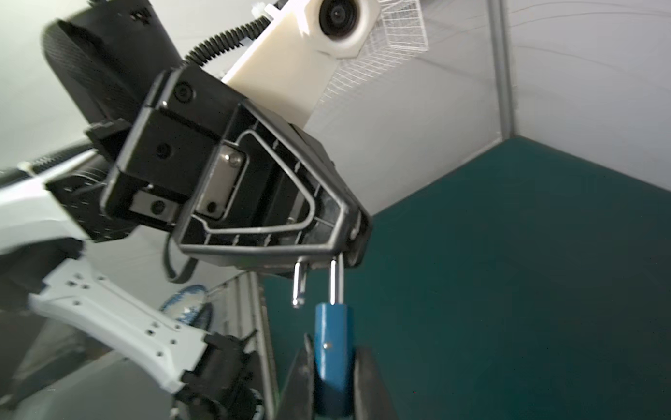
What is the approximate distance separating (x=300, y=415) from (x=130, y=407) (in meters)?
0.713

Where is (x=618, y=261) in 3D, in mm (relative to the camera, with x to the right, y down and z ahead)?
(422, 70, 495)

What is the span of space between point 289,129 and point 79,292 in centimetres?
38.3

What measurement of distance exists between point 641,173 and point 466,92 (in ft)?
1.179

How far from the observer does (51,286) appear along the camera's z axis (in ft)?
1.196

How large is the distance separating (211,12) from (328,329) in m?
0.617

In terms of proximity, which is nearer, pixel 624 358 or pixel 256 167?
pixel 256 167

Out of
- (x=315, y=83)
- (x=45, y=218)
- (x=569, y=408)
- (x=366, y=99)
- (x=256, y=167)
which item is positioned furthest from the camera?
(x=366, y=99)

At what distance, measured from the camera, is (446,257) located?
2.019ft

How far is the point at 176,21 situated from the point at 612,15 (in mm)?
724

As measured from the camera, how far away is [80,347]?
0.772 m

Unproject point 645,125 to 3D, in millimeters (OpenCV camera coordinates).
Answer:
(527, -136, 543)

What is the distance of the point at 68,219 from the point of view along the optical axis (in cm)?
22.6

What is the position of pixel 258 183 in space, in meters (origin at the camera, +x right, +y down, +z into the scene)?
(-0.032, -0.011, 0.138)

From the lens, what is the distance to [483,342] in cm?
47.9

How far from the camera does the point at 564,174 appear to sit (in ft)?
2.176

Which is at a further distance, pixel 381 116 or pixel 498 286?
pixel 381 116

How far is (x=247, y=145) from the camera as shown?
0.134 m

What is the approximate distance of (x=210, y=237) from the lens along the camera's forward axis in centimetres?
12.9

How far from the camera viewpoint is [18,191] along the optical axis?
0.775 feet

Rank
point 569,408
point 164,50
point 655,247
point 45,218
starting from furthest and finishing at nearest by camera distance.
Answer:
point 655,247, point 569,408, point 45,218, point 164,50

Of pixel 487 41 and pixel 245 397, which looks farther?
pixel 487 41

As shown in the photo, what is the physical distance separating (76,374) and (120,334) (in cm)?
48.7
